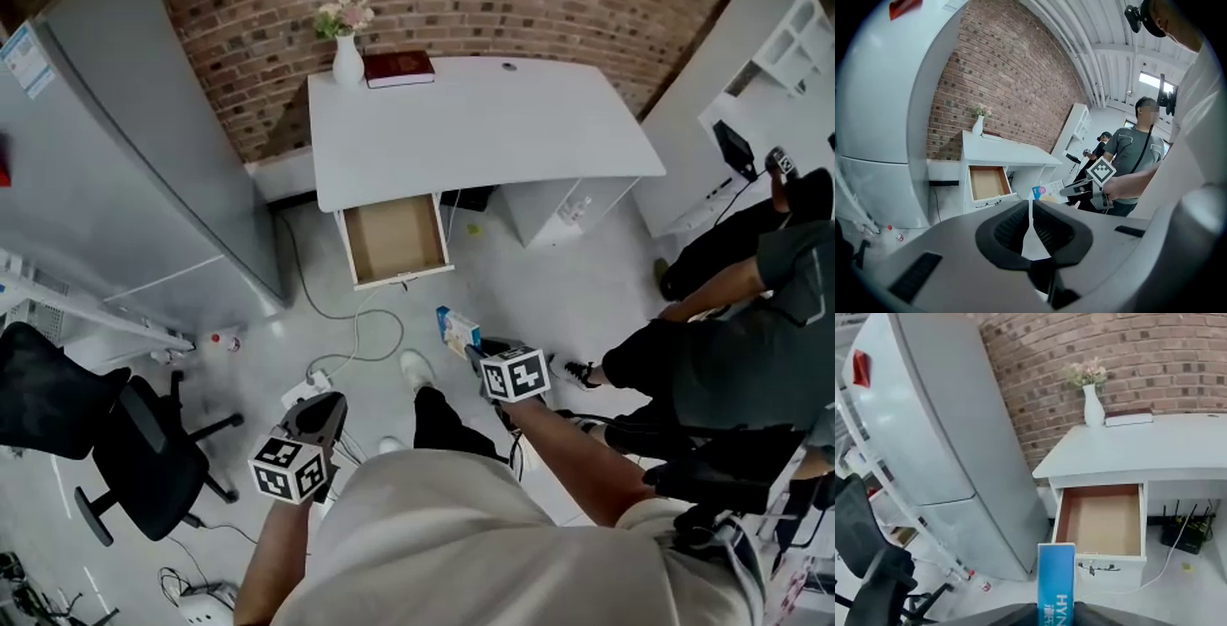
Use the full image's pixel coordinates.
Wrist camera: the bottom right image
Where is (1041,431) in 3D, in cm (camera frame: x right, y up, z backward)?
(6.7, 26.2, -127.8)

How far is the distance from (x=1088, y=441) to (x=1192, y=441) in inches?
16.77

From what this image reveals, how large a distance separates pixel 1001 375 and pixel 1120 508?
1084 millimetres

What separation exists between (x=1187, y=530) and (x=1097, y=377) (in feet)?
3.718

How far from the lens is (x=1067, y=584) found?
0.280 ft

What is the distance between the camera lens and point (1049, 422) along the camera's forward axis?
122.8 centimetres

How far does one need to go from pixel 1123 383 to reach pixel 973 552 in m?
1.399

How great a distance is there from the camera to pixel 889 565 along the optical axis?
0.743 metres

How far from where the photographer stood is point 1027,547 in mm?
1169

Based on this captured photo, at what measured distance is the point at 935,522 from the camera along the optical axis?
1072 mm

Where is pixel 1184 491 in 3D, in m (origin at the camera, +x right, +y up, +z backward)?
(0.940, -0.090, -0.889)

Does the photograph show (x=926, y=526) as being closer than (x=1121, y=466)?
No

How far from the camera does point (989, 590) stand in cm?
112.1

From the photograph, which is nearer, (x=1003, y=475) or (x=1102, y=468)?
(x=1102, y=468)

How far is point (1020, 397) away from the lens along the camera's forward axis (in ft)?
3.996

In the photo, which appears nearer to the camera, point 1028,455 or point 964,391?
point 964,391

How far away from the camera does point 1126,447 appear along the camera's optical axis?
0.635 meters

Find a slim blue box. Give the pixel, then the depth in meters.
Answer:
(1056, 589), 0.085 meters
